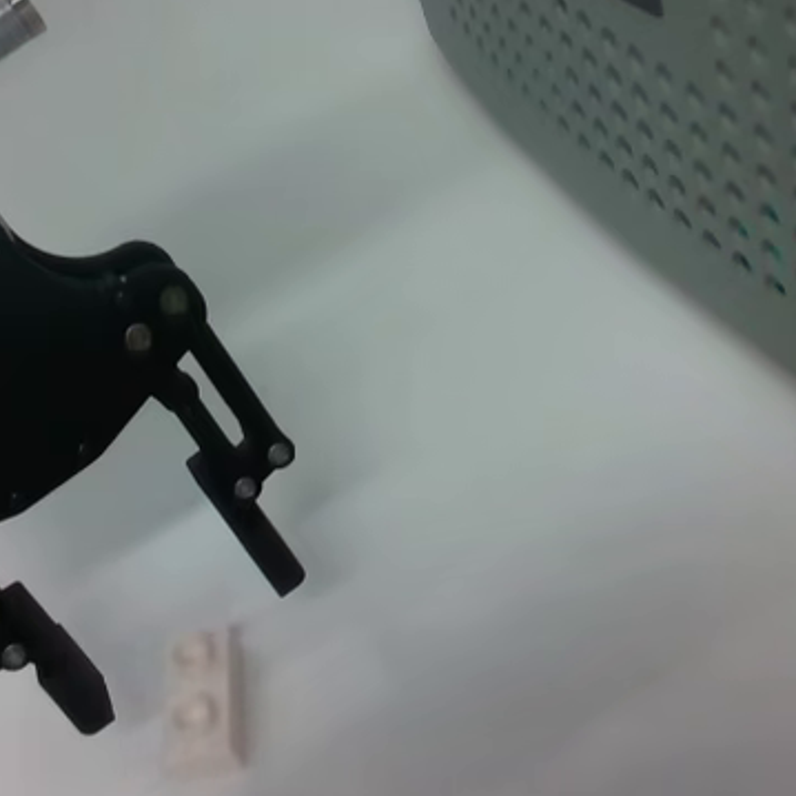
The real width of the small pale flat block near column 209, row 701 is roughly 1.9cm.
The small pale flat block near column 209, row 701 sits 30.3cm from the camera.
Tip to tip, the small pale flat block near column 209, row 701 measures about 3.2cm.
